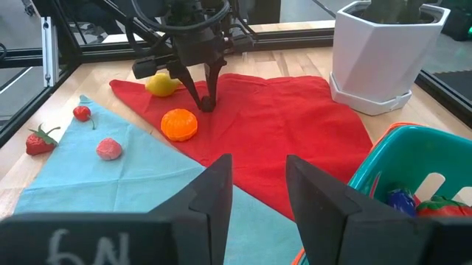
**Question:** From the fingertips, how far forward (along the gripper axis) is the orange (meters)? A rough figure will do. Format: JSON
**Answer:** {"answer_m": 0.23}

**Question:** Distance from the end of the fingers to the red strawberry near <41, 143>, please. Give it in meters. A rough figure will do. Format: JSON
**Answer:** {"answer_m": 0.37}

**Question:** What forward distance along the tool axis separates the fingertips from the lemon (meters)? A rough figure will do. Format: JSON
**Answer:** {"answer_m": 0.33}

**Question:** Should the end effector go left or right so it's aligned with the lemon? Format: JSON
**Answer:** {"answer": "left"}

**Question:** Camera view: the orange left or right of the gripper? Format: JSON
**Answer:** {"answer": "left"}

